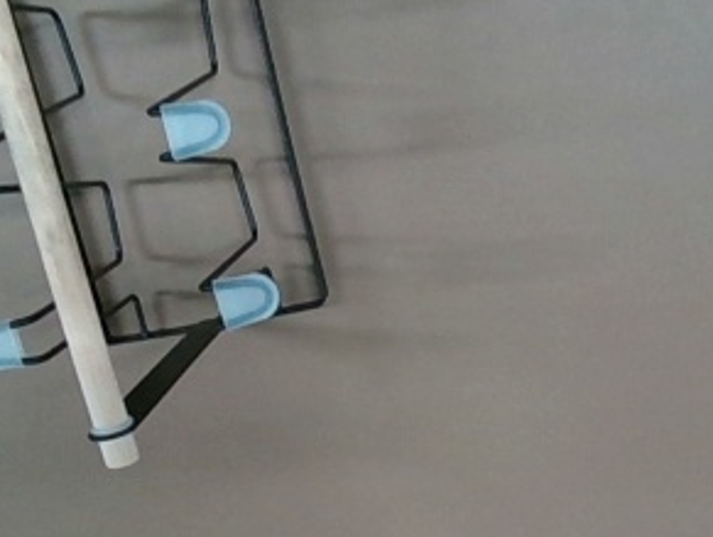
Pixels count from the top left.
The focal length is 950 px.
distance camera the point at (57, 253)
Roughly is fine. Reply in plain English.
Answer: Estimated at 0.37 meters.
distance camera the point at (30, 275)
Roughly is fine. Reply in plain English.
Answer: Estimated at 0.56 meters.
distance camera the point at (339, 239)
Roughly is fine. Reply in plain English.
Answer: Estimated at 0.53 meters.
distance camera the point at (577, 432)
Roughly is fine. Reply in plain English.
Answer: Estimated at 0.54 meters.
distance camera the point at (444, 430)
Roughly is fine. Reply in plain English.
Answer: Estimated at 0.55 meters.
